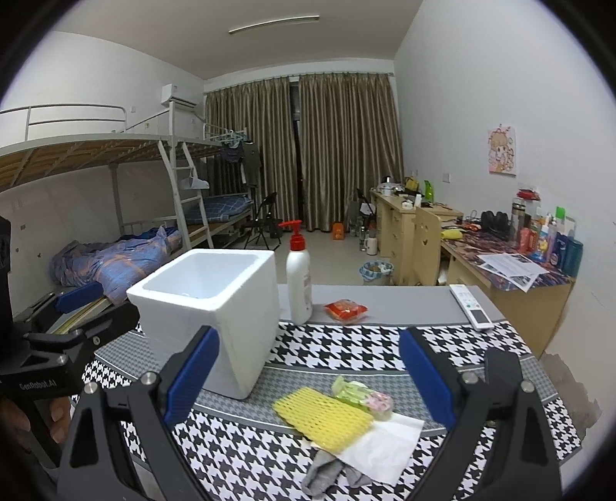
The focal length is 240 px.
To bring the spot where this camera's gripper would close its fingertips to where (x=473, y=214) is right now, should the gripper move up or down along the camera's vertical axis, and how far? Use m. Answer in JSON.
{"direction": "up", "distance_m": 0.407}

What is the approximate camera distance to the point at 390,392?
28.6 cm

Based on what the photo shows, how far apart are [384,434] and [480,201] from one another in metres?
1.75

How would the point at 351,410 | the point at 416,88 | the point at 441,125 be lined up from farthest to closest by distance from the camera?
1. the point at 416,88
2. the point at 441,125
3. the point at 351,410

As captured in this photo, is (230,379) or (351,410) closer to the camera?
(351,410)

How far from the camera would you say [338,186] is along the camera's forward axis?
12.072 ft

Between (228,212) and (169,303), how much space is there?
126.02 inches

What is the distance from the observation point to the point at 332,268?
254.7 cm

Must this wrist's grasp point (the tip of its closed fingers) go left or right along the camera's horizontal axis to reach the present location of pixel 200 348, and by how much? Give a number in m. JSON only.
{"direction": "left", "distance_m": 0.048}

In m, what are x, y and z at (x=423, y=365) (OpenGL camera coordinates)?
(0.048, -0.043, -0.082)

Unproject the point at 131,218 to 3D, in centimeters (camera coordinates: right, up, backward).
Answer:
(-213.9, 53.0, -222.7)

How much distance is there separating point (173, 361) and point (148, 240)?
1872 millimetres

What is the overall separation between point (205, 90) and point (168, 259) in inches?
146.02

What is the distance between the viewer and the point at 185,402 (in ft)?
0.23

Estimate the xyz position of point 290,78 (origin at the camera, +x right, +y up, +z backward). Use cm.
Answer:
(-30.1, 311.4, -308.7)

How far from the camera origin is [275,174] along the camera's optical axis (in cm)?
372.2

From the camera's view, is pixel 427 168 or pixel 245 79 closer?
pixel 427 168

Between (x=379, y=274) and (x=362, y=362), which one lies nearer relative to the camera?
(x=362, y=362)

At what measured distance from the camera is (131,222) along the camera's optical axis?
2.05 m

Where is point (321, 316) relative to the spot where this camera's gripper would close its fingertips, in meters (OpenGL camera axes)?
(0.026, -0.074, -0.351)

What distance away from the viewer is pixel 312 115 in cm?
328.9

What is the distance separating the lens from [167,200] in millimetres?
2875

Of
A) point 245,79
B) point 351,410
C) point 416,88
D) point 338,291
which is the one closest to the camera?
point 351,410

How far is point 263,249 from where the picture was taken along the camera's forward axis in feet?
10.56

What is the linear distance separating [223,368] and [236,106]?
434.0 cm

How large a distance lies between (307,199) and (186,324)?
374.0 centimetres

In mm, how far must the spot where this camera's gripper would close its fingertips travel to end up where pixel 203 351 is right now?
61
